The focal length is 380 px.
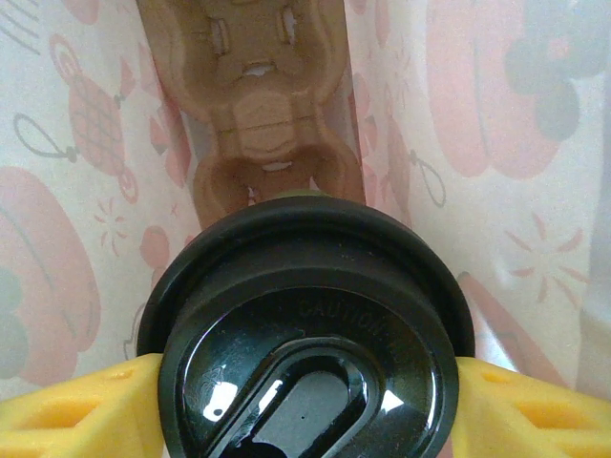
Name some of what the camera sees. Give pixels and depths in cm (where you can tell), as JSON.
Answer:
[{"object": "brown cardboard carrier", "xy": [258, 114]}, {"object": "takeout coffee", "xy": [305, 324], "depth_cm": 7.9}]

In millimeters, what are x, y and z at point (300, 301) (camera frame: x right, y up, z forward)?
(-1, -14, 78)

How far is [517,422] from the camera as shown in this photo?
62mm

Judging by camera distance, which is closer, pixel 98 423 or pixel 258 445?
pixel 98 423

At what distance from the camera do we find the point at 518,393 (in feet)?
0.234

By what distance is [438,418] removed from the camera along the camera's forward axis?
8.4 centimetres

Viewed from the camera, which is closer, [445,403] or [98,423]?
[98,423]

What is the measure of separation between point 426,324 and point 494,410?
0.062 ft

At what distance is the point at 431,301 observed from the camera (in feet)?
0.303

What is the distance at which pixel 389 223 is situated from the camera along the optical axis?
86mm

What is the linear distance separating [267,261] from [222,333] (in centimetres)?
1.8

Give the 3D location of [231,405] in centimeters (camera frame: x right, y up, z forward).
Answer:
(-1.6, -3.8, 8.2)

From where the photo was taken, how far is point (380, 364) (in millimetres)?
81

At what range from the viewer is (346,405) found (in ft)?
0.268

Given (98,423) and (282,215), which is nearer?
(98,423)

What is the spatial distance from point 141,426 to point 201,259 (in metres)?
0.037

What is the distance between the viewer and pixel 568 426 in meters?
0.069
